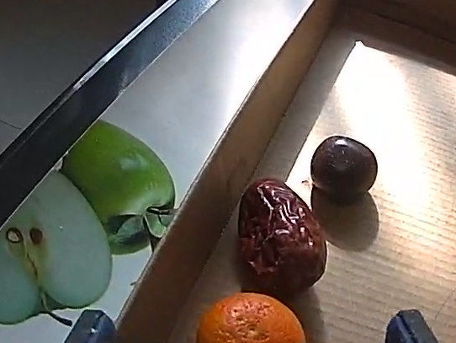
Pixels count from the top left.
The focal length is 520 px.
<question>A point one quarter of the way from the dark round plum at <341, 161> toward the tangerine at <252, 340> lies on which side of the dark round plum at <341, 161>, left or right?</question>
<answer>left</answer>
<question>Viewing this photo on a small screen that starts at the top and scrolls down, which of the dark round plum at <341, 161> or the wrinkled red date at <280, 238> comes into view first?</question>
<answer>the dark round plum</answer>
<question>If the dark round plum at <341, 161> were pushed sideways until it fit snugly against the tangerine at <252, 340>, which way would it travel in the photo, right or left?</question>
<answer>left</answer>
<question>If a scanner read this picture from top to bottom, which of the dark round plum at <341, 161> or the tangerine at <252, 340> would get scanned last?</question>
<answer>the tangerine</answer>
